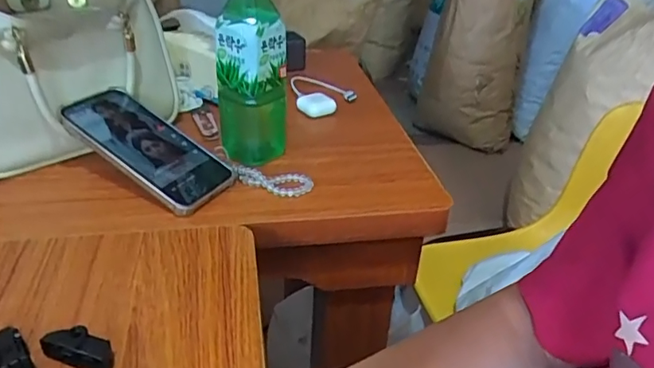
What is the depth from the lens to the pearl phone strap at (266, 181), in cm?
52.5
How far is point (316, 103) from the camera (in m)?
0.682
